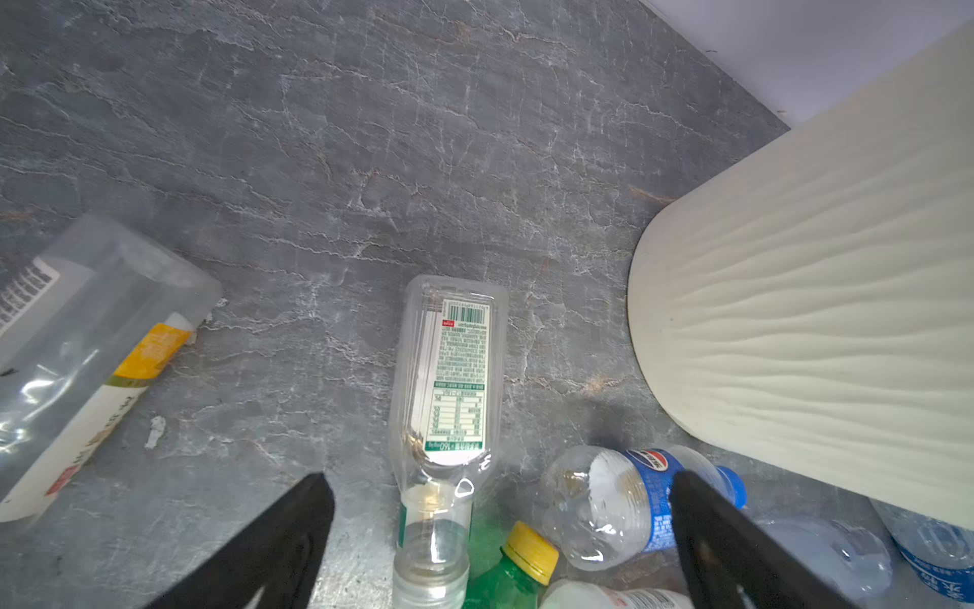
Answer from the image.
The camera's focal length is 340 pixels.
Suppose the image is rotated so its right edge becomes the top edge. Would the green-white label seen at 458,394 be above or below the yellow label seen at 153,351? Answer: Above.
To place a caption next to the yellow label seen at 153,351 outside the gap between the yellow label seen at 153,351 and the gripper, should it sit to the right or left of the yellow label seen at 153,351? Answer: Left.
